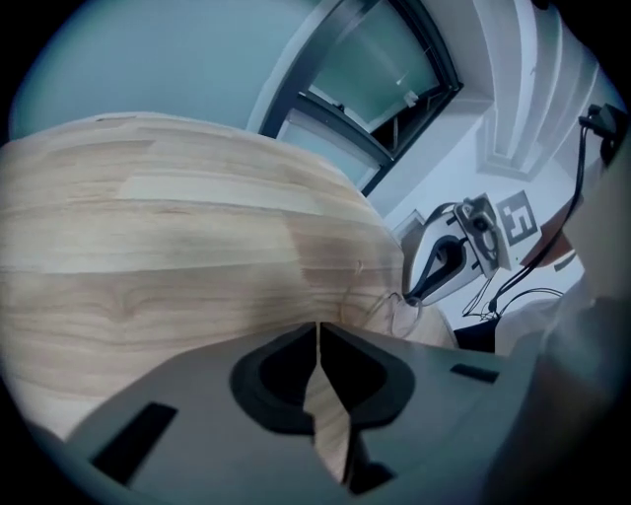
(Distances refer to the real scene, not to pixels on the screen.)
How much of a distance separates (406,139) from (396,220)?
0.600m

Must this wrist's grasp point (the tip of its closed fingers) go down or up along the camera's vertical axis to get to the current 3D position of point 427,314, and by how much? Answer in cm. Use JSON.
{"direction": "down", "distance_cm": 6.4}

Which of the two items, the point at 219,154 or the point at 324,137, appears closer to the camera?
the point at 219,154

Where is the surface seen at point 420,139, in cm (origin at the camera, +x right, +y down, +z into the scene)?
(72.5, -77.1, 76.4)

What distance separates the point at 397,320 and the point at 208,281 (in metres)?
0.212

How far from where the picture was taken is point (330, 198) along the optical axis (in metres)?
0.285

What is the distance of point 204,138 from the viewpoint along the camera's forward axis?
0.198m

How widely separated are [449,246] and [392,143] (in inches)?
44.69

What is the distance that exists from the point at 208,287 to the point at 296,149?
0.459 metres

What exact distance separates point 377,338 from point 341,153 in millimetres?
1008

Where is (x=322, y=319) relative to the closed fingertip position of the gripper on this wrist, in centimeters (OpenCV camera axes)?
(-0.2, 0.6, 1.1)

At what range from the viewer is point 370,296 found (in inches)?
6.71

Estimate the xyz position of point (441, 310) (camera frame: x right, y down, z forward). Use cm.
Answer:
(28.4, 13.8, 26.5)

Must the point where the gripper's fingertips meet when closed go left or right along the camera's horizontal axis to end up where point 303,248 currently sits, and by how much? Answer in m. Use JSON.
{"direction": "left", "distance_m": 0.023}

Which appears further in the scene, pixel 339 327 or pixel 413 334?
pixel 413 334

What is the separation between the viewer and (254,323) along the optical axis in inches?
3.63

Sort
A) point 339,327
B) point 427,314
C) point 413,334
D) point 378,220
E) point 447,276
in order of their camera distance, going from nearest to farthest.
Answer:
point 339,327, point 447,276, point 413,334, point 427,314, point 378,220

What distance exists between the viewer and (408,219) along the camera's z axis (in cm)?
103.3

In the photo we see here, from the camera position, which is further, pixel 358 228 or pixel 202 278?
pixel 358 228

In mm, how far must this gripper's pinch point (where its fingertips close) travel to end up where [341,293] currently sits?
45

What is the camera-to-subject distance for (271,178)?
220mm

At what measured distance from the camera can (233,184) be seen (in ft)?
0.539

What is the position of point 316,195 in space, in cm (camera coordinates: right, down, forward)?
(0.1, -9.9, 26.0)

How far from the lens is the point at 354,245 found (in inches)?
8.77

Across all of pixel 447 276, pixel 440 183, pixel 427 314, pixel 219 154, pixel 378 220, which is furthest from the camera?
pixel 440 183

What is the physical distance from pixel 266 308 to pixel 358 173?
1.158m

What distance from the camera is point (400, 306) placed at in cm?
19.1
